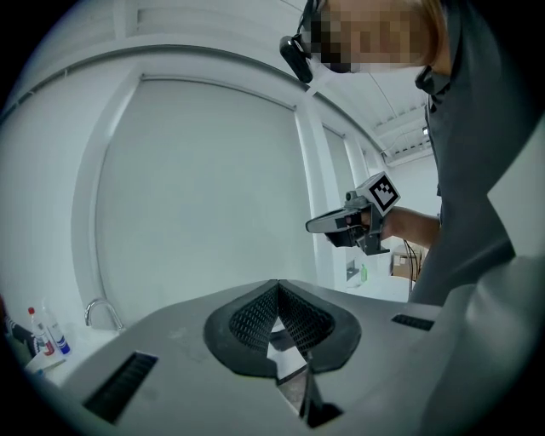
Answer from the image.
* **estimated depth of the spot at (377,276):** 1392 millimeters.
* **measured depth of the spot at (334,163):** 1365 millimeters.
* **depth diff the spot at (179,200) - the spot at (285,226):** -348 millimeters.
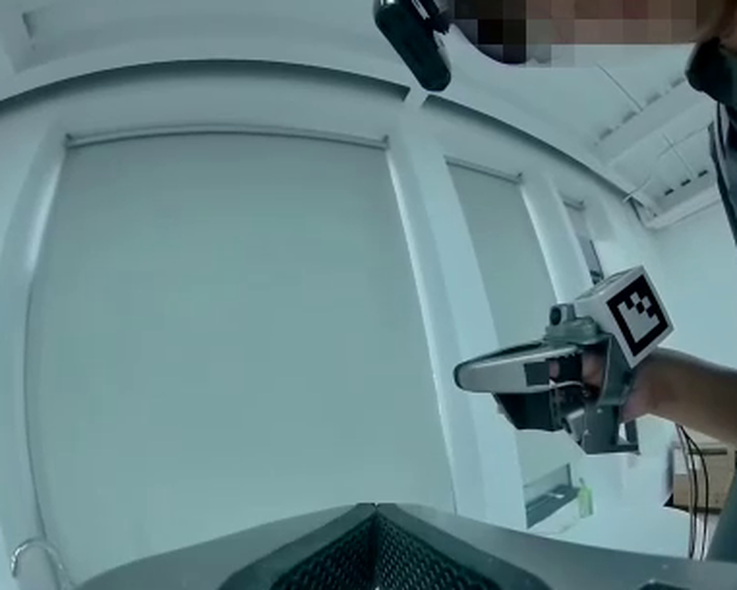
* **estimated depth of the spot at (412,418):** 1043 millimeters.
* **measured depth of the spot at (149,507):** 623 millimeters.
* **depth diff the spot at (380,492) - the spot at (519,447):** -286 millimeters.
